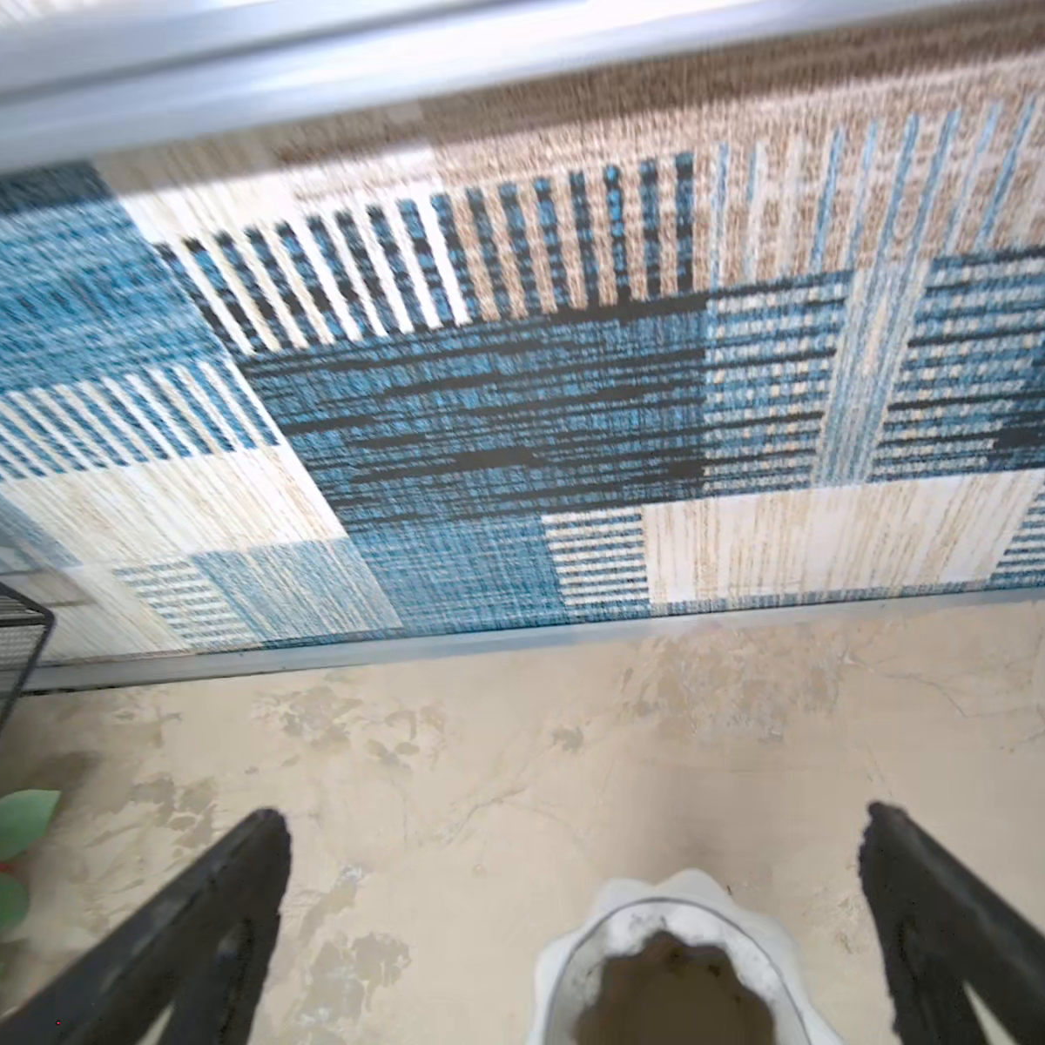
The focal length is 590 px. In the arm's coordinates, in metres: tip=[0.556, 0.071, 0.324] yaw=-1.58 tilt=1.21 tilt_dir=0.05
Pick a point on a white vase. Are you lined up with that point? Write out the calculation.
White vase: at (663, 913)
Where the gripper would land if lowered straight down: (623, 938)
Offset right in the picture ≈ 0.010 m
Offset up in the picture ≈ 0.004 m
Picture right, in the arm's axes = (cos(yaw), sin(yaw)) = (cos(-1.58), sin(-1.58)) = (-0.009, -1.000)
Picture up, in the arm's axes = (-sin(yaw), cos(yaw)) = (1.000, -0.009)
Move = offset right × picture right + offset up × picture up = 0.010 × (-0.009, -1.000) + 0.004 × (1.000, -0.009) = (0.004, -0.010) m
New position = tip + move = (0.556, 0.071) + (0.004, -0.010) = (0.560, 0.061) m
Length of the move = √(0.004² + (-0.010)²) = 0.011 m
Lined up (within 0.02 m)? 0.011 < 0.02, so yes
